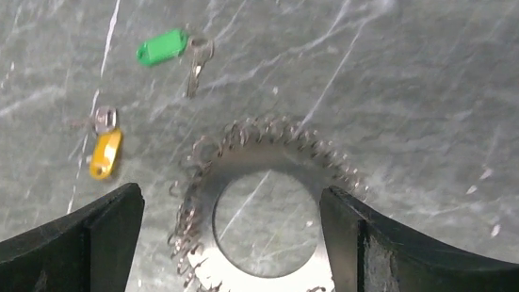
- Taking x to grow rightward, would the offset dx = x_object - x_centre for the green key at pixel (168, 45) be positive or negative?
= negative
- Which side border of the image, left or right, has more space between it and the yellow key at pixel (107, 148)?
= right
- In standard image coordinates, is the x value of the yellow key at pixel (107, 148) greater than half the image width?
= no
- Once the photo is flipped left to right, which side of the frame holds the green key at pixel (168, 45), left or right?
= right
